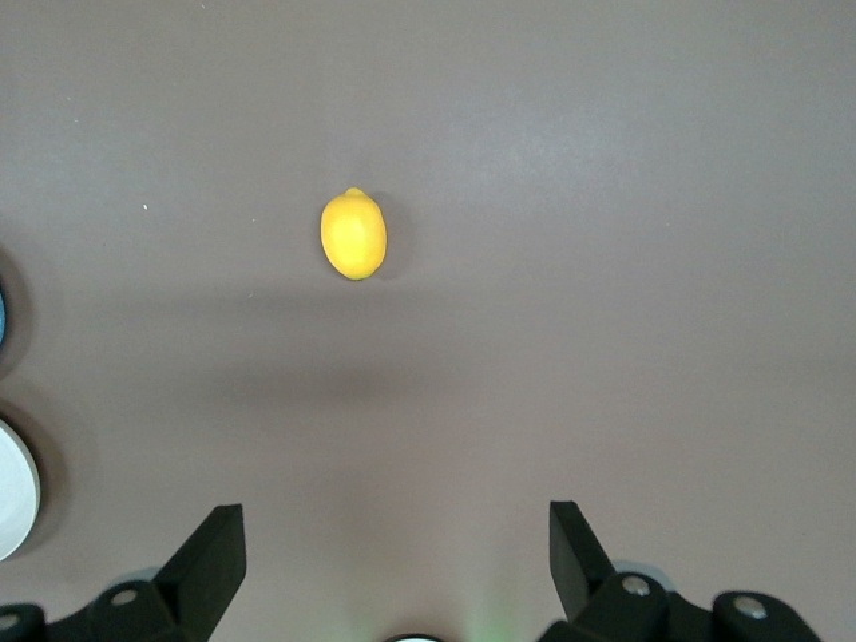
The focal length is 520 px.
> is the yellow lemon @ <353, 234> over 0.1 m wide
No
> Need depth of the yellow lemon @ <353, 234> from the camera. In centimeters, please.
About 50.3 cm
